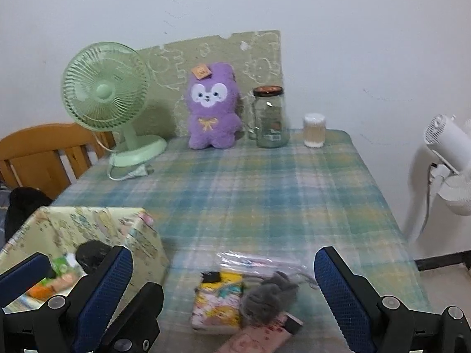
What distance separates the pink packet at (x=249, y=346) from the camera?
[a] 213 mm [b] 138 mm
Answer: a
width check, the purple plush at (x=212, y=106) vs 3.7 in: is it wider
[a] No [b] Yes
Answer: b
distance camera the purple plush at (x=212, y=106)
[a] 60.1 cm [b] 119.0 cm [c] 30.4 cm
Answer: a
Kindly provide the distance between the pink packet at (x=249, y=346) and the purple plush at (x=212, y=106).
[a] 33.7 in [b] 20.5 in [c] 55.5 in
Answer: b
